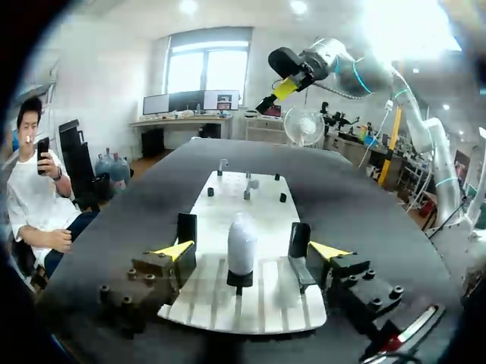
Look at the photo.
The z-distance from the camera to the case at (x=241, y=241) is 115 millimetres.
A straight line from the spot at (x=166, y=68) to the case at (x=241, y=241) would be 3438 millimetres long.
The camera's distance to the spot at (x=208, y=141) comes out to 630 millimetres.
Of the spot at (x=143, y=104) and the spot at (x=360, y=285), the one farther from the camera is the spot at (x=143, y=104).
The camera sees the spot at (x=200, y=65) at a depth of 2217 millimetres.
